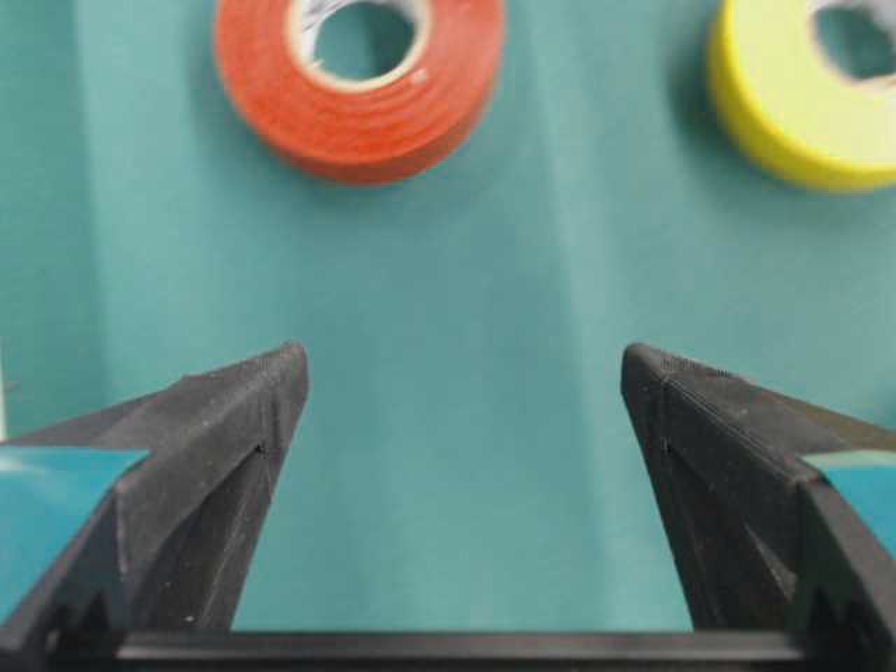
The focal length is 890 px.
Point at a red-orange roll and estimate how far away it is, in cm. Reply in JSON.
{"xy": [371, 132], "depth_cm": 22.6}
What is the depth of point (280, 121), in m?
0.23
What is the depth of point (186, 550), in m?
0.13
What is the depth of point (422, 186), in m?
0.24
